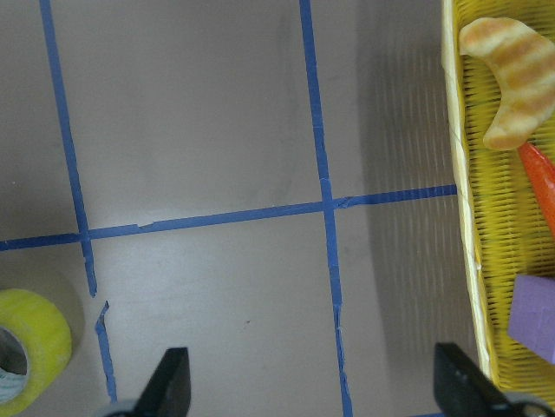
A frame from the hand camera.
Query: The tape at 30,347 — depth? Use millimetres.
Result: 361 mm.
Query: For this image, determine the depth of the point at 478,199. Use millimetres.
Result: 383 mm.
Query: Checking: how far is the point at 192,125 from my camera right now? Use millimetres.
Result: 383 mm.
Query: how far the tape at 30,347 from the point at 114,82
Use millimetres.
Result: 254 mm.
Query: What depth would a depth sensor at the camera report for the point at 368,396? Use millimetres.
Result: 414 mm.
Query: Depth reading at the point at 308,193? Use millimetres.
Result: 389 mm.
